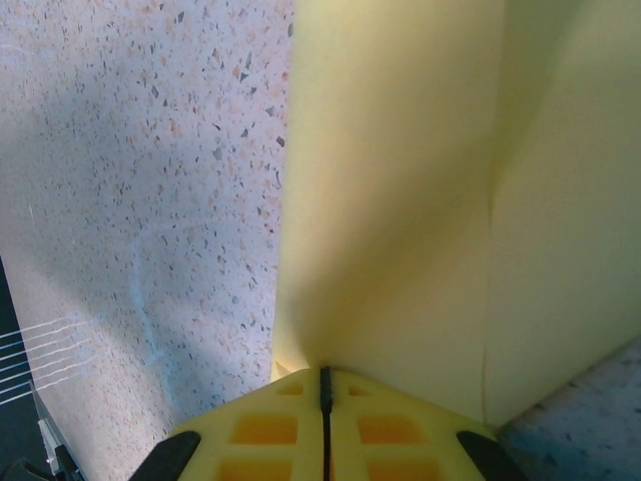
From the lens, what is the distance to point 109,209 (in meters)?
0.185

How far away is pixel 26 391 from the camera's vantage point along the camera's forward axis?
0.658m

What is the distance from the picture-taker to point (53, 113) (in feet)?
0.718

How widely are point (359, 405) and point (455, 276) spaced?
0.030 meters

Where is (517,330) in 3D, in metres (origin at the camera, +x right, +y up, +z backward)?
(0.030, -0.013, -0.060)

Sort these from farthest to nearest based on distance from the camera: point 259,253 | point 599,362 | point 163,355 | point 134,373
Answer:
1. point 134,373
2. point 163,355
3. point 259,253
4. point 599,362

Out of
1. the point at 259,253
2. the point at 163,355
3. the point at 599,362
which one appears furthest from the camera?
the point at 163,355

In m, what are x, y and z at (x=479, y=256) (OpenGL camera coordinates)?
(0.025, -0.002, -0.062)

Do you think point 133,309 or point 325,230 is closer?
point 325,230

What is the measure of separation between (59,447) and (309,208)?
616 mm

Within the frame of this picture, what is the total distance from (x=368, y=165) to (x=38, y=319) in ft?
1.636

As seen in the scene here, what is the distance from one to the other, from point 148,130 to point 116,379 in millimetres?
177

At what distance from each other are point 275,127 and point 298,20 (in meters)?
0.023

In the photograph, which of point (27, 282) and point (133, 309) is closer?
point (133, 309)

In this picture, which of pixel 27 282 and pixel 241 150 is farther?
pixel 27 282

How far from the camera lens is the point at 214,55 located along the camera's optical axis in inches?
3.95

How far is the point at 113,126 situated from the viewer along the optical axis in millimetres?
159

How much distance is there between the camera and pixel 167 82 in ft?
0.395

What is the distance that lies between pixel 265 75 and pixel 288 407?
7.1 cm

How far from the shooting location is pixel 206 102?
0.353ft

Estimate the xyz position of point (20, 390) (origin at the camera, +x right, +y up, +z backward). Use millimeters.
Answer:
(-507, -245, -652)

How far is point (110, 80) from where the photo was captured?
152 millimetres

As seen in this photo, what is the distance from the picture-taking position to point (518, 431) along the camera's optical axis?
0.064 meters
